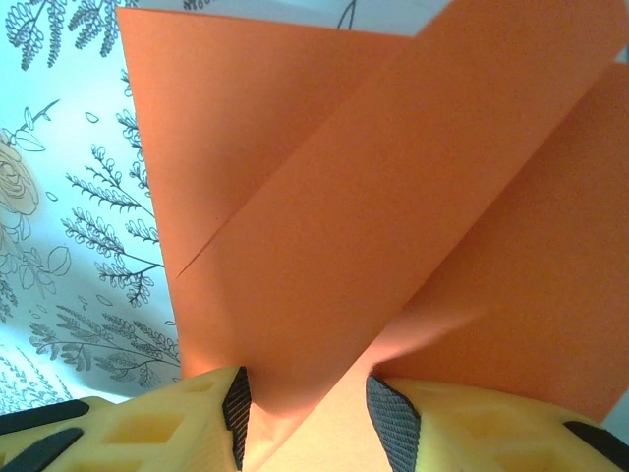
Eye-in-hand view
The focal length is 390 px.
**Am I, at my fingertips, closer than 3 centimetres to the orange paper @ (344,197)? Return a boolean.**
False

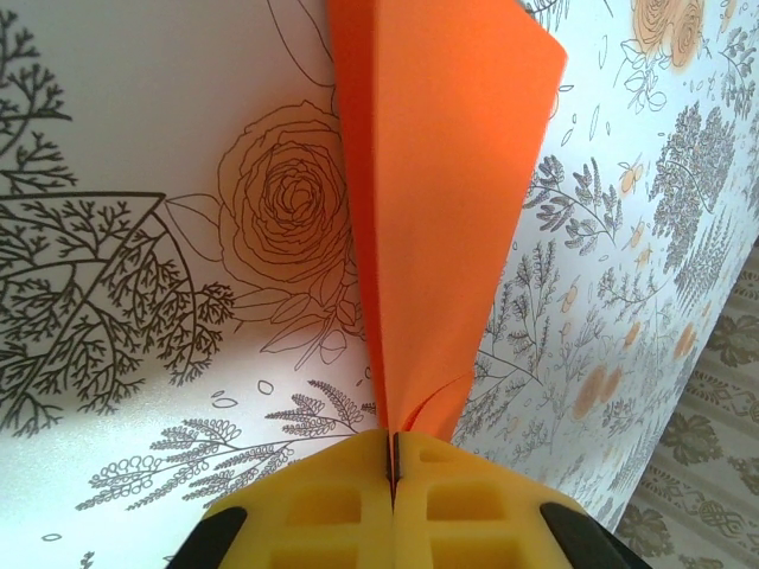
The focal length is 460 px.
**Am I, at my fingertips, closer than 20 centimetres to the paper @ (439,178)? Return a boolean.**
True

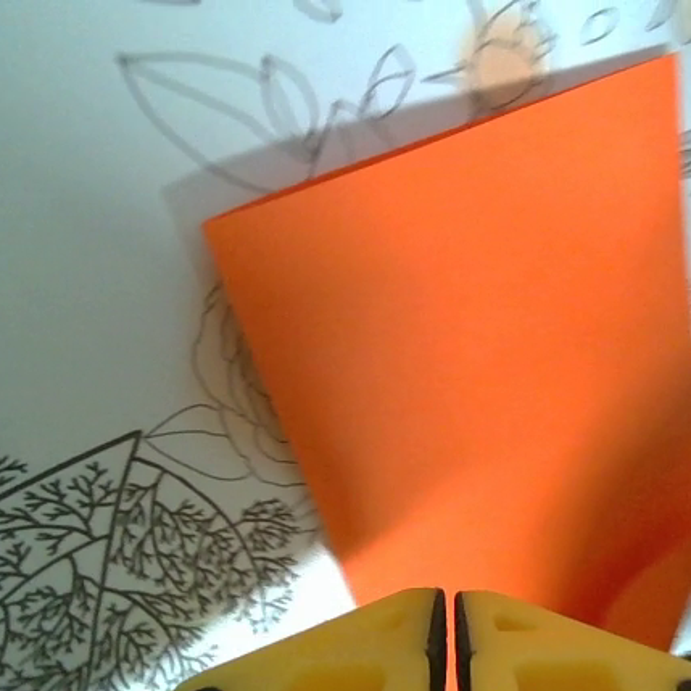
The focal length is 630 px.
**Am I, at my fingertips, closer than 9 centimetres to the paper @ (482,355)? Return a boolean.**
True

